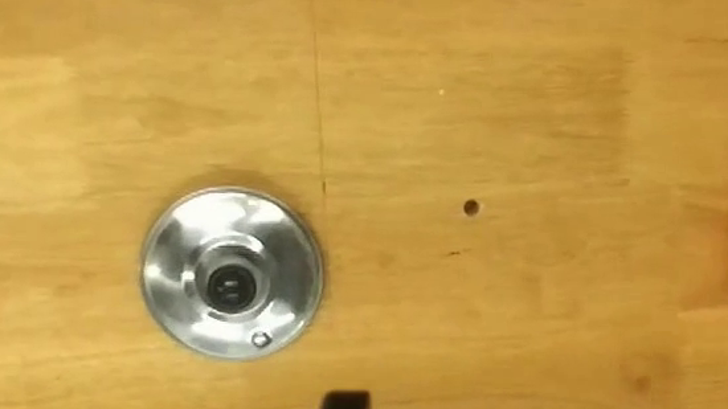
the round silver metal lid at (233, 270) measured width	9.2 centimetres
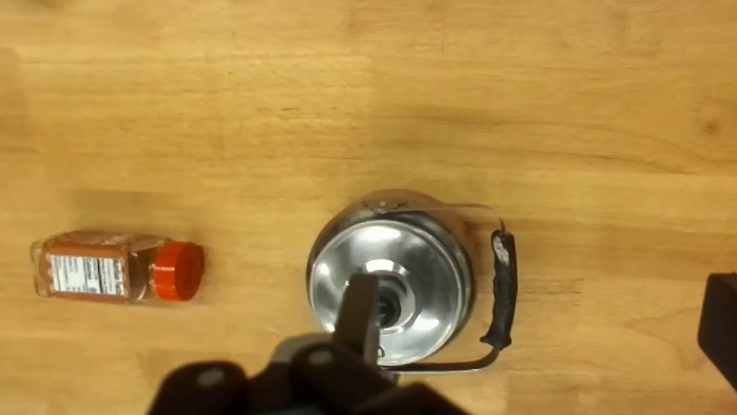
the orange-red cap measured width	3.5 centimetres
